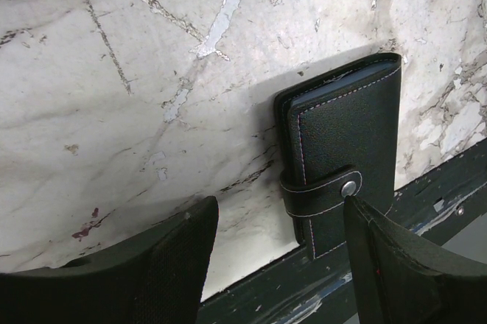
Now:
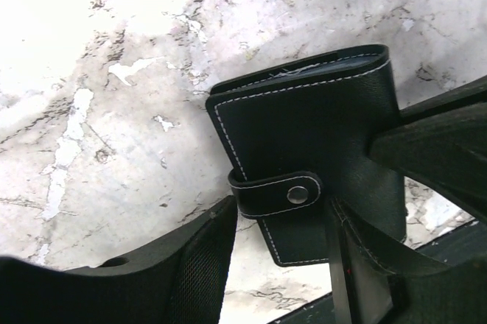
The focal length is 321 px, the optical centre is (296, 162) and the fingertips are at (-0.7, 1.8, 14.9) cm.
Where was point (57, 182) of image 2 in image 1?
[226, 12]
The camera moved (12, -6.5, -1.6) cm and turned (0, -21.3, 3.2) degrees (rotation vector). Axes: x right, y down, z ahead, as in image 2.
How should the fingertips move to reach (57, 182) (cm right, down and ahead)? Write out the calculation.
Same point in image 1: (226, 12)
Lens distortion: small
Without the rotation = (226, 12) rotated by (0, 21.3, -3.2) degrees = (339, 15)
Parallax in x = 339 - 57 = 282 px
Pixels from centre = 339 - 296 = 43 px
Depth = (focal length × move right - pixels from centre × move ahead) / parallax = (321 × 12 - 43 × (-1.6)) / 282 = (3852 - (-68.8)) / 282 = 3920.8 / 282 = 13.9 cm
Right of the camera ≈ -10.5 cm
Down from the camera ≈ 0.9 cm
Offset = (right, down, depth) - fingertips = (-10.5, 0.9, 13.9) - (-0.7, 1.8, 14.9) = (-9.8, -0.9, -1.0) cm
Between the fingers? no
